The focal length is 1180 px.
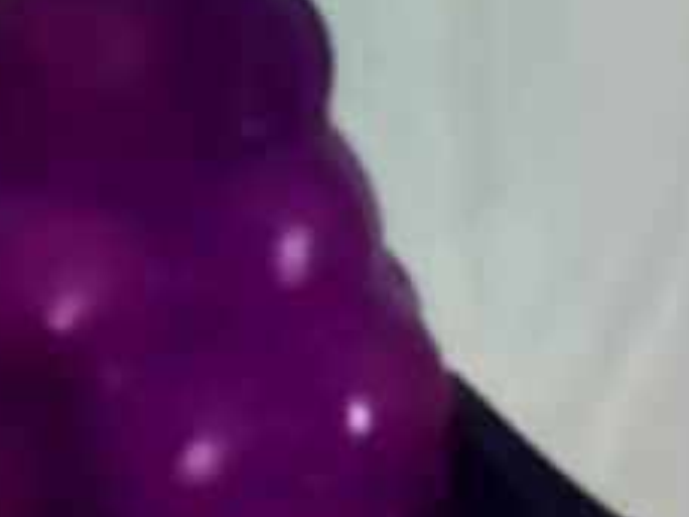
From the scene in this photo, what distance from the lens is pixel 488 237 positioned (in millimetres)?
376

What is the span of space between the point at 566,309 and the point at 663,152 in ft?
0.228

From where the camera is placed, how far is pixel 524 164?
1.254 feet

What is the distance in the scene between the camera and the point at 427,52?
36.4 cm

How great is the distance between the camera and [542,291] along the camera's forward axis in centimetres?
38.7

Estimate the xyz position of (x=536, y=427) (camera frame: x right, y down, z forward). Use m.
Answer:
(0.065, 0.057, 0.389)

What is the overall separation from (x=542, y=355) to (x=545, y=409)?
0.74 inches

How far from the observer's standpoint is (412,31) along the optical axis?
0.361 meters

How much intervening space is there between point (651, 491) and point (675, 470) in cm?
1.3

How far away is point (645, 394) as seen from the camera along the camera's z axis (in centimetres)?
41.0

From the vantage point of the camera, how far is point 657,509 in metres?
0.416

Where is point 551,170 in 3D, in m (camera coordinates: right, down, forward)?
(0.069, -0.028, 0.388)

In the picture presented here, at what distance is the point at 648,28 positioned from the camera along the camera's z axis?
15.99 inches

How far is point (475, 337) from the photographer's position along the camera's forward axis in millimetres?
375

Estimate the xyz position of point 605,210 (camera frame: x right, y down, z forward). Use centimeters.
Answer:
(9.0, -1.6, 39.9)
